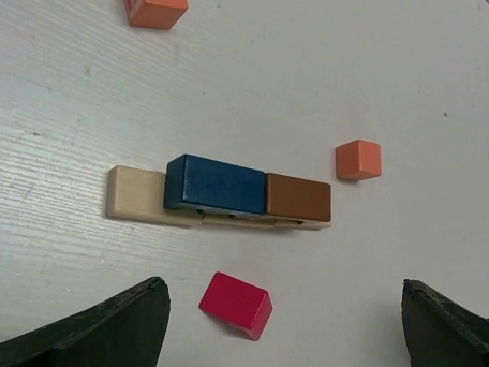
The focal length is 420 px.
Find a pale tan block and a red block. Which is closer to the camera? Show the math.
Pale tan block: pixel (136, 189), depth ≈ 25.9 cm
Red block: pixel (240, 304), depth ≈ 29.5 cm
Compare the depths: 25.9 < 29.5
Answer: pale tan block
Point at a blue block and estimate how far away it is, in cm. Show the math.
Location: (203, 184)
Edge pixels: (166, 180), (265, 189)
Span in the image = √((265 - 166)² + (189 - 180)²) = 99 px
Physical span ≈ 6.3 cm
Depth = focal length · physical span / span in the image = 420 · 6.3 / 99 = 26.7 cm
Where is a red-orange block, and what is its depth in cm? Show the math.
Location: (154, 1)
Edge pixels: (126, 4), (188, 4)
Span in the image = 188 - 126 = 62 px
Physical span ≈ 4.0 cm
Depth = focal length · physical span / span in the image = 420 · 4.0 / 62 = 27.1 cm
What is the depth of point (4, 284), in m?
0.226
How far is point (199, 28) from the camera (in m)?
0.310
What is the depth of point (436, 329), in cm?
11.0
